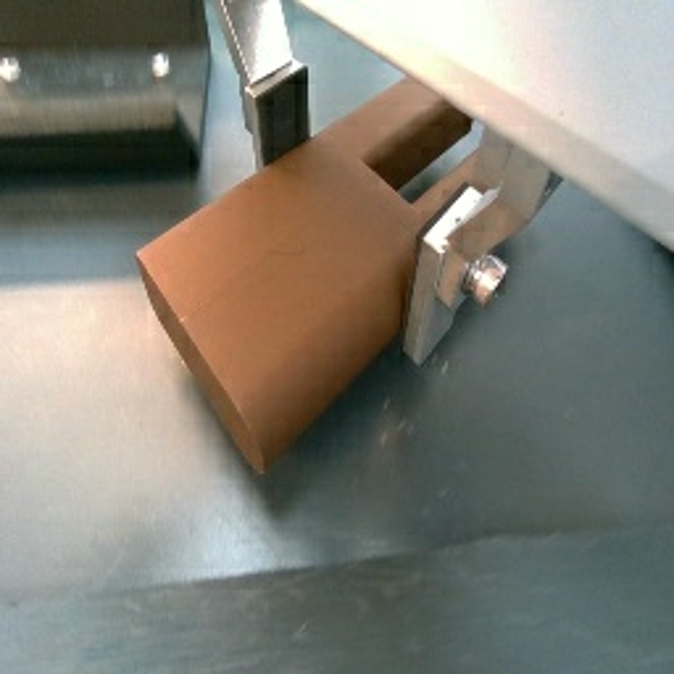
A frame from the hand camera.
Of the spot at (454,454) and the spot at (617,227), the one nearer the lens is the spot at (454,454).
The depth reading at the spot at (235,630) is nine centimetres.
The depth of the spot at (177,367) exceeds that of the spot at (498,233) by four centimetres.
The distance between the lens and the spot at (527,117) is seven centimetres.
